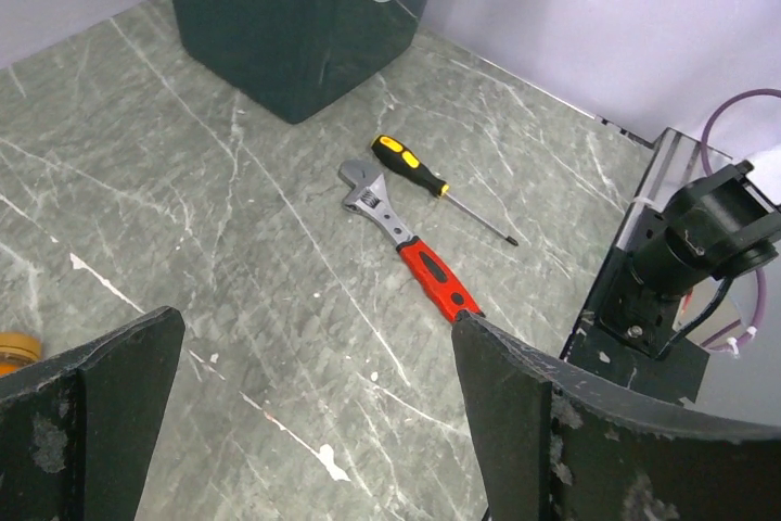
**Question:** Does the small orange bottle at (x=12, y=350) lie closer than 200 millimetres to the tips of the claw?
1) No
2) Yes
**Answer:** 1) No

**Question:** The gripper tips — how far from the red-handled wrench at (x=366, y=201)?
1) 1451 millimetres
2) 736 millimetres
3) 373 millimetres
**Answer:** 3) 373 millimetres

